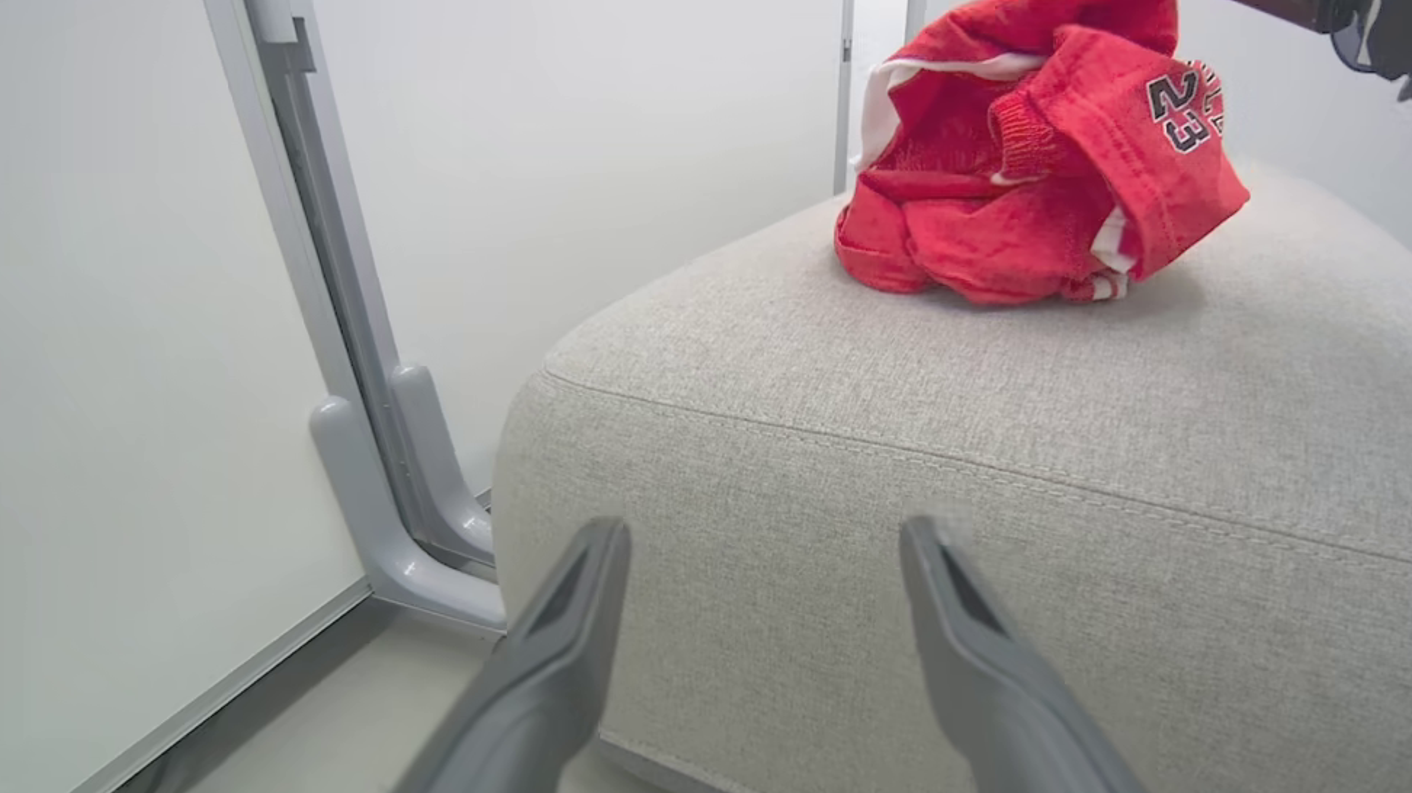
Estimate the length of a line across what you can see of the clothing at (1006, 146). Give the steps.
Real size ≈ 17.4 cm
Endpoints: (862, 146), (1223, 146)
Size in the image = 1223 - 862 = 361 px
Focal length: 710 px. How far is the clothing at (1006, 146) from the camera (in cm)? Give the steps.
Depth = focal length × real size / size in the image = 710 × 17.4 / 361 = 34.2 cm
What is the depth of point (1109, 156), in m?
0.30
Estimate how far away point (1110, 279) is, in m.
0.34
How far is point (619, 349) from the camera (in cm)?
38.0
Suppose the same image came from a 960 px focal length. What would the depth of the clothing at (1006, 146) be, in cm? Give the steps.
Depth = focal length × real size / size in the image = 960 × 17.4 / 361 = 46.3 cm
